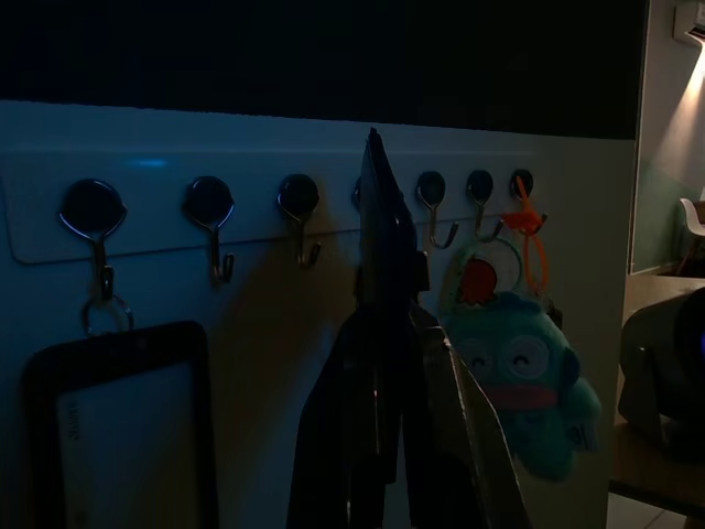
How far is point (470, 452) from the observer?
0.214 feet

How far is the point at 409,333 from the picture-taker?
8.7cm

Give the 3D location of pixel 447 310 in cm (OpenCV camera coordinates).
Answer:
(5.8, 2.6, 26.5)

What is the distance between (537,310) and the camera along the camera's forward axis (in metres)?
0.258

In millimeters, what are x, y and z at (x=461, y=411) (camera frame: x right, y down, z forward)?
(18, 23, 71)

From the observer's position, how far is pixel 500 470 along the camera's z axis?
6.5cm

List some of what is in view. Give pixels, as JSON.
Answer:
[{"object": "blue card holder", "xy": [134, 430]}]

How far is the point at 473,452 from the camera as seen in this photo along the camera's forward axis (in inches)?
2.57

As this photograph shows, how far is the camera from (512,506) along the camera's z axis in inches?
2.40

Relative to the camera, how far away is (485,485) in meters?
0.063

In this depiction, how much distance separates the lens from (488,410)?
0.073 meters
